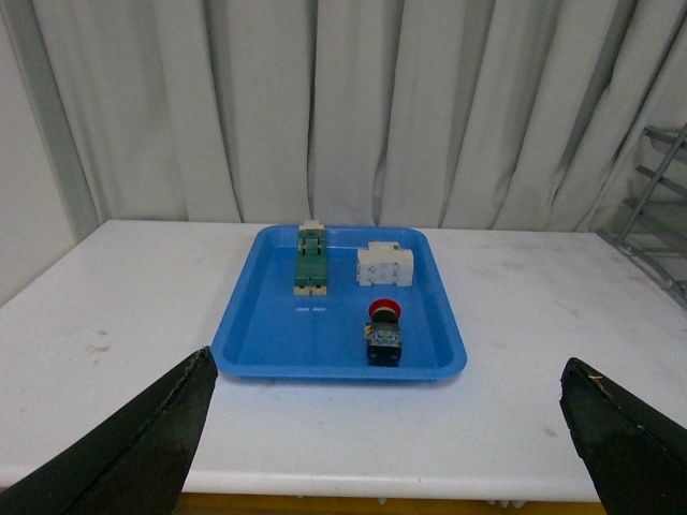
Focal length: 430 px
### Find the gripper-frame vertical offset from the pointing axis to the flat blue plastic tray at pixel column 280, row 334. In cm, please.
In the tool frame, the vertical correction needed to align with the flat blue plastic tray at pixel column 280, row 334 is 25.9 cm down.

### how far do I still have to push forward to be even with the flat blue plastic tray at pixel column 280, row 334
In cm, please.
Counting only the direction the gripper points, the flat blue plastic tray at pixel column 280, row 334 is ahead of the jaw tips by 32.4 cm.

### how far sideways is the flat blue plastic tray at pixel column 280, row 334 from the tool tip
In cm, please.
Measured sideways from the fingers, the position of the flat blue plastic tray at pixel column 280, row 334 is 8.3 cm to the left.

